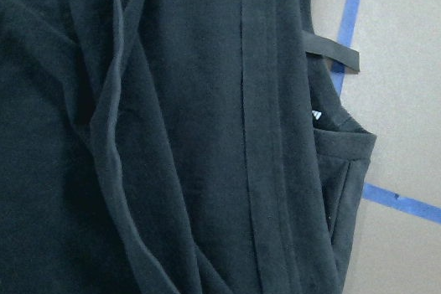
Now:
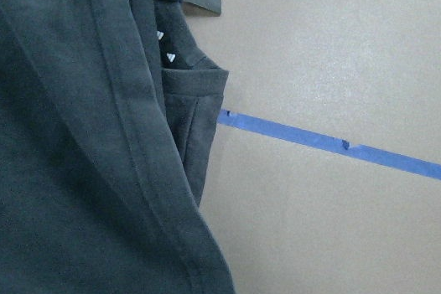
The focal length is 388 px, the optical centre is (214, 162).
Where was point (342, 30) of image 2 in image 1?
out of view
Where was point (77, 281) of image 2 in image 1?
out of view
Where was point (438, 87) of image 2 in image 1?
out of view
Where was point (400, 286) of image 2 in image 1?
out of view
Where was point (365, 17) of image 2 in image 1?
out of view
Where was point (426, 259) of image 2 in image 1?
out of view
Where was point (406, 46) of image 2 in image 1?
out of view
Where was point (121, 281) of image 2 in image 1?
out of view
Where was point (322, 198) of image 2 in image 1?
out of view
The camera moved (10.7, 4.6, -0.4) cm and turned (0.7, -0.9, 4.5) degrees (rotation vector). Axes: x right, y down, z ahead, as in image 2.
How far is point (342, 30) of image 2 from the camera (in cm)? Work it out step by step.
Same point in image 1: out of view, so can't triangulate
Depth by eye ≈ 26.9 cm
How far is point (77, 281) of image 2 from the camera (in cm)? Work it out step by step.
Same point in image 1: out of view, so can't triangulate
Depth by eye ≈ 20.3 cm
